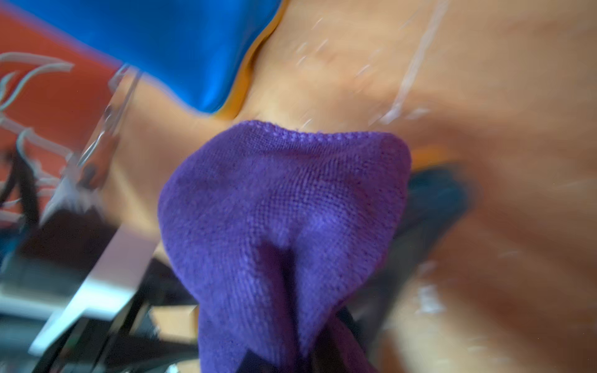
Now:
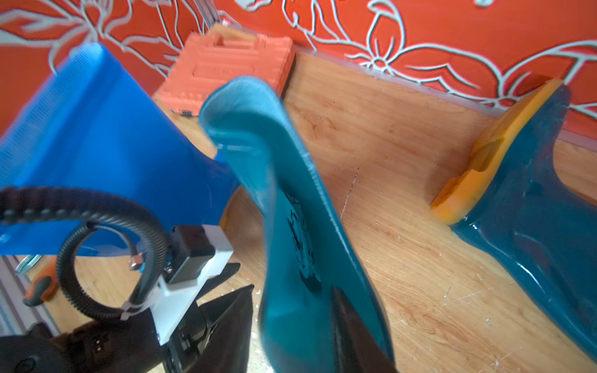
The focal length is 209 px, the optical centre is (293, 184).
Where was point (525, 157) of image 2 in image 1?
out of view
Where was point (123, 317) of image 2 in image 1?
moved
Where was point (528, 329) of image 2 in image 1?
out of view
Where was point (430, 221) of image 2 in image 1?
out of view
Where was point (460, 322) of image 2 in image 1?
out of view
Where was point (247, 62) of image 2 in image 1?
out of view
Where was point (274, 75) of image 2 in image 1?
out of view
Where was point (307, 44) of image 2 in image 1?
out of view
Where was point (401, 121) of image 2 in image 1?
out of view
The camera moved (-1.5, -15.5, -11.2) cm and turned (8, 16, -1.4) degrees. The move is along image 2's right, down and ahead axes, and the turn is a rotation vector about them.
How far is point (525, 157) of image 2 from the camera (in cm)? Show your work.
Match in image 1: out of view, so can't triangulate
Estimated depth ≈ 27.3 cm
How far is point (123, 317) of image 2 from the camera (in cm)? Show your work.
Match in image 1: it moved, so can't triangulate
Estimated depth ≈ 15.8 cm
